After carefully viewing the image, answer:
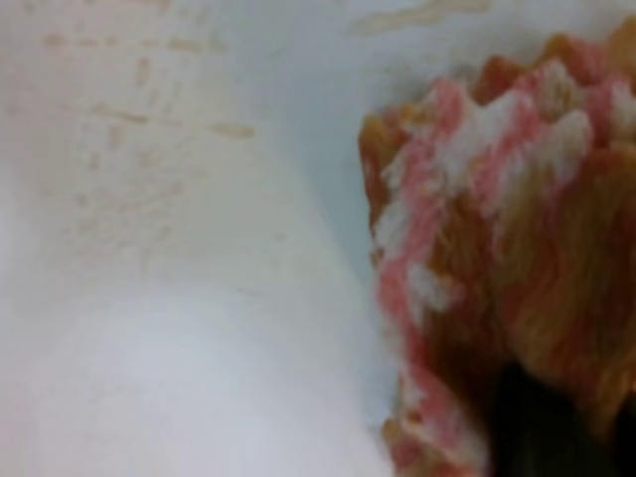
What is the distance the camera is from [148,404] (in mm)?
160

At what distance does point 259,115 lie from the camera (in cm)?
13.2

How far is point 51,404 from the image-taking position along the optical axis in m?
0.171

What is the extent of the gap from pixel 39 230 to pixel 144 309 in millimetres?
35

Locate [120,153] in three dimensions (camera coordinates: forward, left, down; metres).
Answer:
(0.145, 0.044, -0.024)

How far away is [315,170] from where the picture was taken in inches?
5.18

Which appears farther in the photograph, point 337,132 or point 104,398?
point 104,398

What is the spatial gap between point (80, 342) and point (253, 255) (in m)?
0.057

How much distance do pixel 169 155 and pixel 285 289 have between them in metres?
0.041

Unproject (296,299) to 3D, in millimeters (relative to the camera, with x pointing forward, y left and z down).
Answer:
(140, 2, 10)

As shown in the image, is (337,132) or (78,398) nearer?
(337,132)

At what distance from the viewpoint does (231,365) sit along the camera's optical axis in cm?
15.0

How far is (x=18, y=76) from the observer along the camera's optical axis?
14.8cm

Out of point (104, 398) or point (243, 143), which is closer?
point (243, 143)

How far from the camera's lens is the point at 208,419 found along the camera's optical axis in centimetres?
15.6

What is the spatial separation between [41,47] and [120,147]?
0.030 meters

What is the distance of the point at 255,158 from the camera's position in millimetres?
135

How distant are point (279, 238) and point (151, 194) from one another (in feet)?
0.110

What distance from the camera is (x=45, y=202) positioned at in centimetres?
15.5

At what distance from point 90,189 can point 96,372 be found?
50mm

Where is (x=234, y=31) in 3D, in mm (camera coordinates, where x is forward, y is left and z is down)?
(130, 16, -48)
